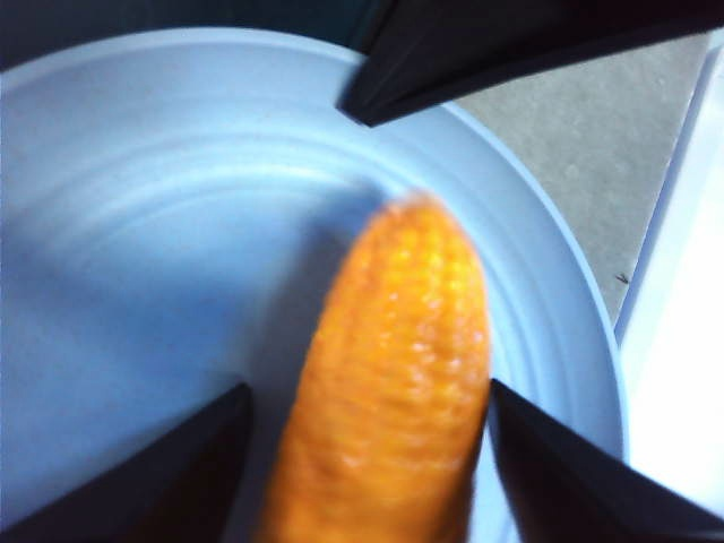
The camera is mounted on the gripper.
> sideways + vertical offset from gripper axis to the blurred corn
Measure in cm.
Right by 0.3 cm and up by 1.3 cm
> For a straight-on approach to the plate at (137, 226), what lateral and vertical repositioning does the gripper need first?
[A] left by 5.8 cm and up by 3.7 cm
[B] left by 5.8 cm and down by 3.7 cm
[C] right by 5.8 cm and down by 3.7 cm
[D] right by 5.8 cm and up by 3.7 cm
A
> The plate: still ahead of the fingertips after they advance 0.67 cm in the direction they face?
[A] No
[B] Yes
B
